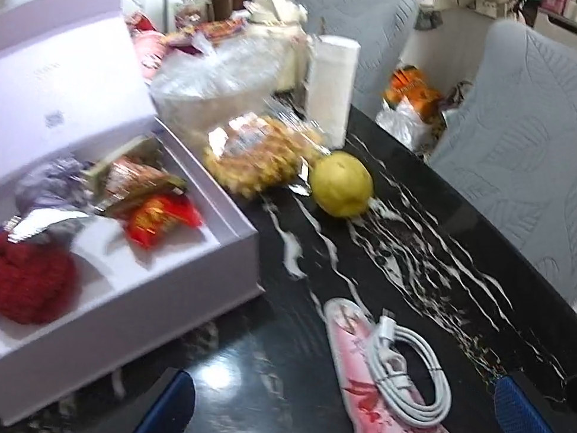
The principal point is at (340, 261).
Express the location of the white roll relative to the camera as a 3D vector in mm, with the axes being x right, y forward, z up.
(-9, 368, 197)
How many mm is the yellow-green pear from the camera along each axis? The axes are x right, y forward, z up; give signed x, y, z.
(2, 294, 66)
